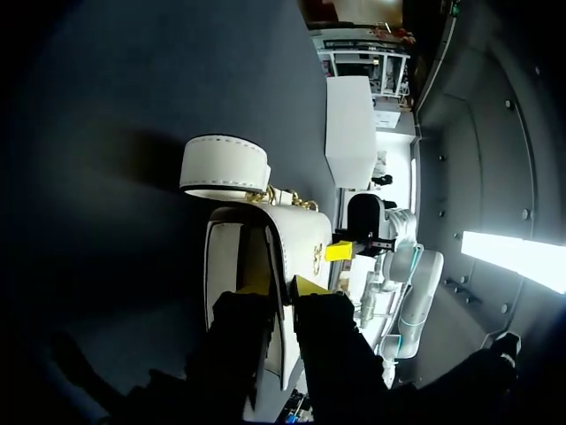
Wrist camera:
Out of the point at (425, 146) and the point at (376, 223), closest to the camera is the point at (376, 223).
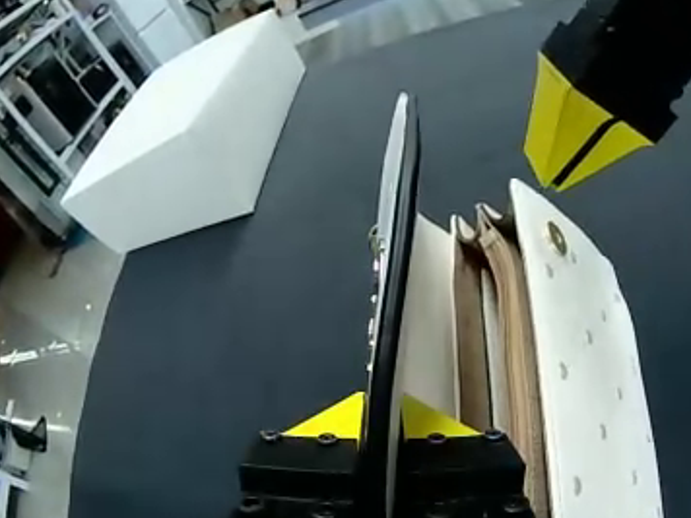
Out of the point at (76, 251) and the white block at (197, 130), closest to the camera is the white block at (197, 130).
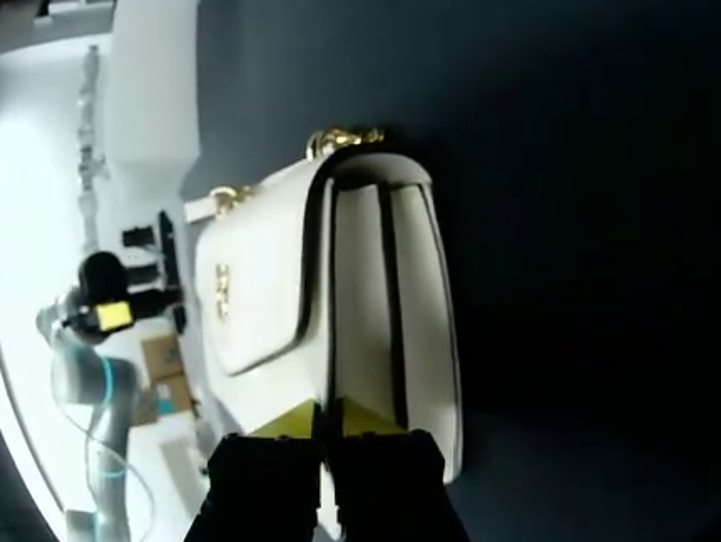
Out of the bag at (325, 285) and the point at (164, 357), closest to the camera is the bag at (325, 285).
